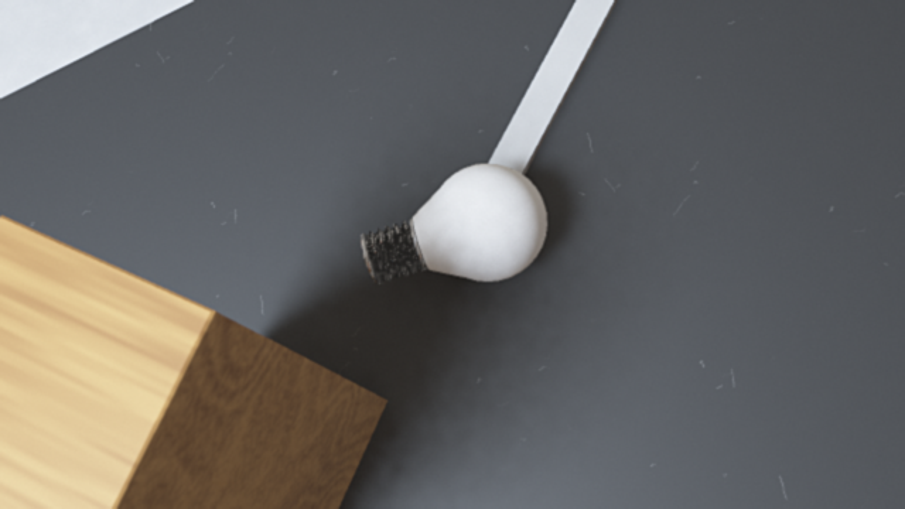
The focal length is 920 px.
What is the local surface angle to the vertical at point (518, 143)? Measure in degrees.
90
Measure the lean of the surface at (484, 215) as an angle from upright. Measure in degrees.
78
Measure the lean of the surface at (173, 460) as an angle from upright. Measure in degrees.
0
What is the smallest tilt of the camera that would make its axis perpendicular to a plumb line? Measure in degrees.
72
